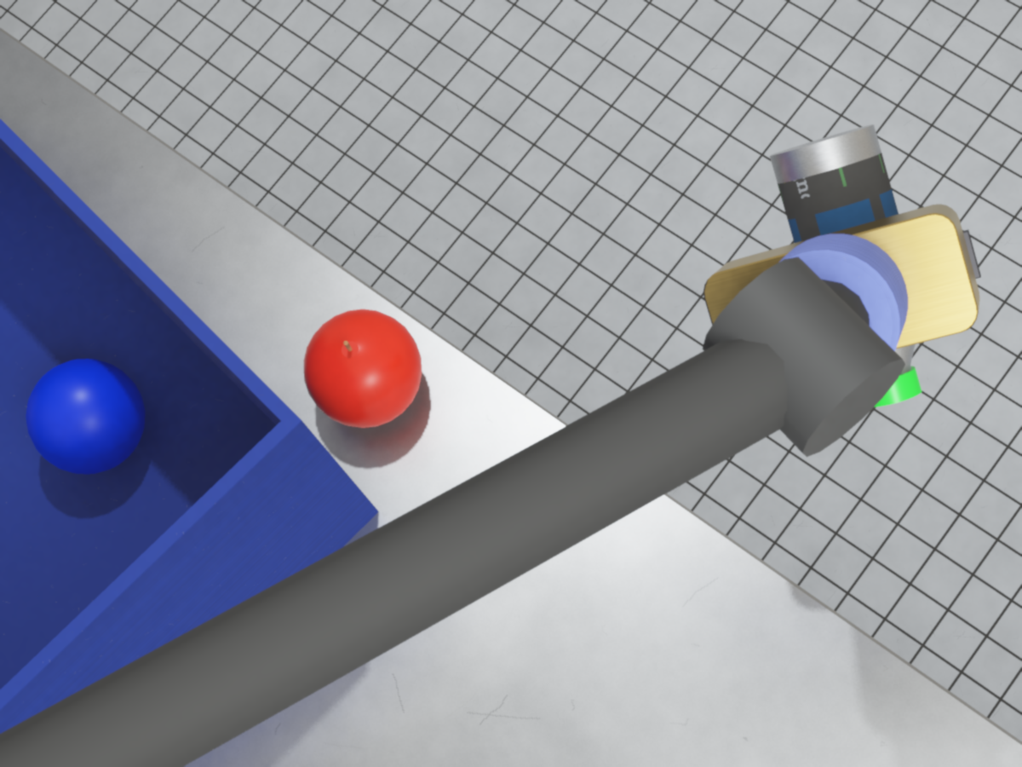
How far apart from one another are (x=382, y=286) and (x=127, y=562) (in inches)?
36.73

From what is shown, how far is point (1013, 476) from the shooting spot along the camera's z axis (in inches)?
66.37

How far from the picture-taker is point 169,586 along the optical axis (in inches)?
31.69

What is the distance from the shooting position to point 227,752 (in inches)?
35.89

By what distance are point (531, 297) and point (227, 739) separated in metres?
1.288

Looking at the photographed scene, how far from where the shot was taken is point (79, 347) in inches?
39.56

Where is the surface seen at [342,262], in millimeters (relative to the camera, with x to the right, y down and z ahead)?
(-192, -137, 1876)

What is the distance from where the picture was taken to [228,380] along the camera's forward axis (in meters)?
0.983

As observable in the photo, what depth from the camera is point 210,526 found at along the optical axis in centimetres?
79.3

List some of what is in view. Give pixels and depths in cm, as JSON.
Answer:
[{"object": "ball", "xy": [85, 416], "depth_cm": 92.0}]

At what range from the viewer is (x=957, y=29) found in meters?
1.862

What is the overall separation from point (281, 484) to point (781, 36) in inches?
48.71

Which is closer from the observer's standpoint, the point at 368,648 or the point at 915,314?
the point at 368,648

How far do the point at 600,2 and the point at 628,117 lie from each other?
0.156 meters

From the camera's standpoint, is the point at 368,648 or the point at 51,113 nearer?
the point at 368,648

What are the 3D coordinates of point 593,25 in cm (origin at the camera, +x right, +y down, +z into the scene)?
(9.6, -42.0, 193.2)

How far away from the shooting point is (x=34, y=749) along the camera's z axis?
542mm
